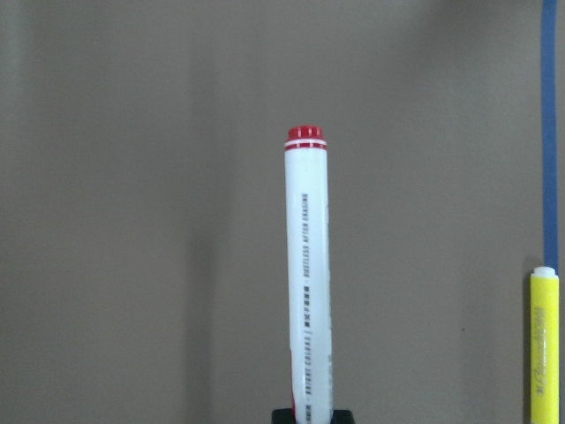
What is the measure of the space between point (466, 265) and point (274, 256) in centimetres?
12.7

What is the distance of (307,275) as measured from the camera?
140 mm

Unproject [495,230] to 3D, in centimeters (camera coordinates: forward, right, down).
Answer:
(27.3, 14.2, 1.1)

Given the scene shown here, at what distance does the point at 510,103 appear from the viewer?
0.277m

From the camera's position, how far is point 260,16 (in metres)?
0.273

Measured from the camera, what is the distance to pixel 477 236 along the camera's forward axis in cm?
27.2

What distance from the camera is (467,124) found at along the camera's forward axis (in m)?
0.275

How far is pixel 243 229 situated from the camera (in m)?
0.266

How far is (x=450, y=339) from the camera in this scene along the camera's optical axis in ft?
0.879

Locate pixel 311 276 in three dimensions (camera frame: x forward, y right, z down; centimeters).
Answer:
(13.9, 1.0, 2.1)

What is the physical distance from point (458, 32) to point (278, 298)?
8.50 inches

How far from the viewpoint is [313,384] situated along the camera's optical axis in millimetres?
139

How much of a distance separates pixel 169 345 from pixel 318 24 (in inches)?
9.15

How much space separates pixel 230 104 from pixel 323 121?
62 mm

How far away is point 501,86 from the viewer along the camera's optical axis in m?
0.277

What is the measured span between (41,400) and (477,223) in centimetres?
30.3

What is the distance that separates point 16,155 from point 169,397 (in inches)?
7.26

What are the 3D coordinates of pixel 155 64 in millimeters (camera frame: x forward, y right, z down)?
(269, -83, -98)
